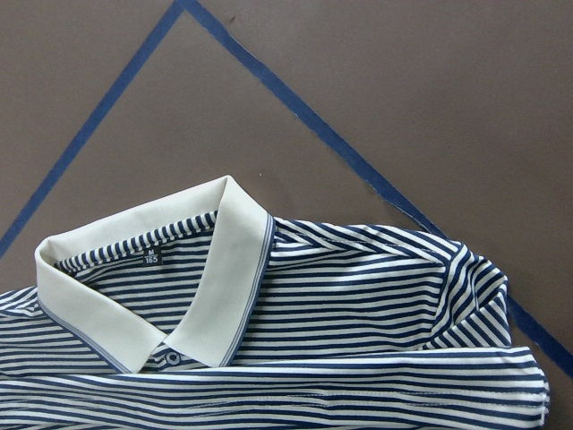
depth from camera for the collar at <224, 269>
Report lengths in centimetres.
That's 27.0 cm.
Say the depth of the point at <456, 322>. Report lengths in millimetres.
Close to 243 mm.
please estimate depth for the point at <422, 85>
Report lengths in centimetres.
About 24.8 cm.
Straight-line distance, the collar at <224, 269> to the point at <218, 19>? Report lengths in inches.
Estimated: 6.6 in.
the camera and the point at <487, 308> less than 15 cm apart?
no
